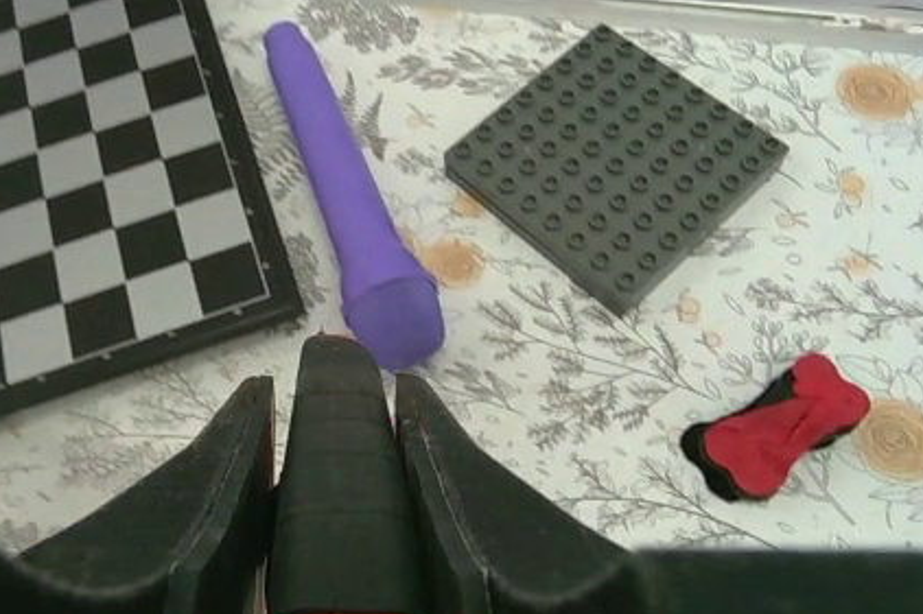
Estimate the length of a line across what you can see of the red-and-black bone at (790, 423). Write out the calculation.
Actual span ~ 7.7 cm
Endpoints: (705, 478), (853, 384)
Span in the image = sqrt((853 - 705)**2 + (478 - 384)**2) = 175 px
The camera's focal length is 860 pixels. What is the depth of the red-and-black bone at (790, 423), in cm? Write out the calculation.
Depth = focal length * actual span / span in the image = 860 * 7.7 / 175 = 37.8 cm
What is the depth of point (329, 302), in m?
0.459
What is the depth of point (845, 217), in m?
0.442
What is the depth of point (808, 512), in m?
0.380
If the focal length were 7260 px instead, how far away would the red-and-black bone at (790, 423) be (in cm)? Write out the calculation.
Depth = focal length * actual span / span in the image = 7260 * 7.7 / 175 = 319.4 cm
